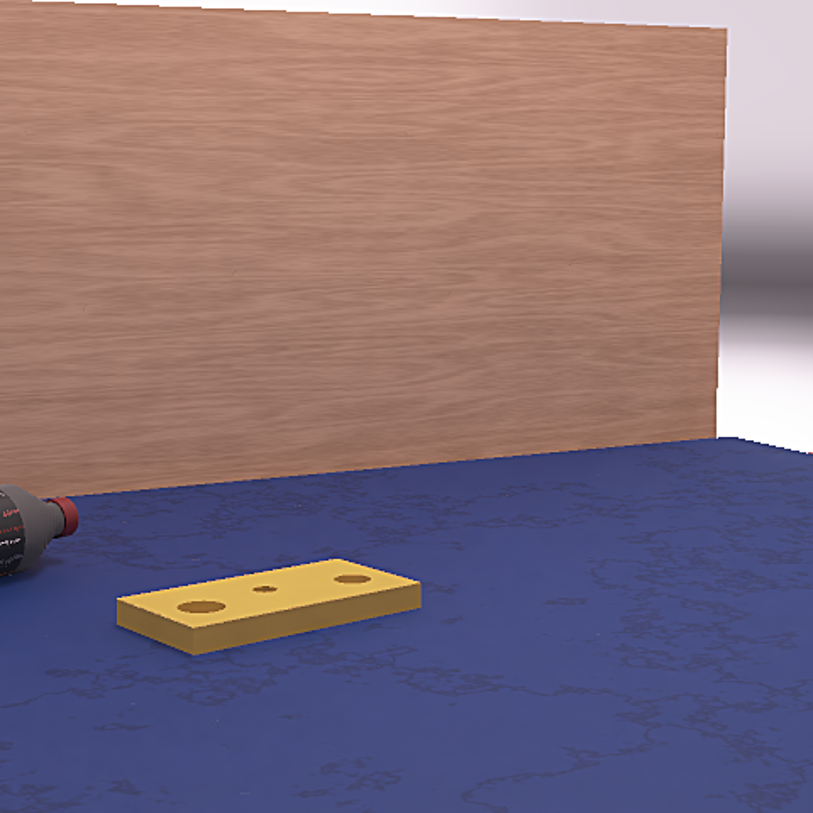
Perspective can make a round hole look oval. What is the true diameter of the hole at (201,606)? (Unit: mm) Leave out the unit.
31
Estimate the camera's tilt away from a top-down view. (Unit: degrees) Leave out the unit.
82
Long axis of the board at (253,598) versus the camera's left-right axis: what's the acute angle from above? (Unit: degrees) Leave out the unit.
40
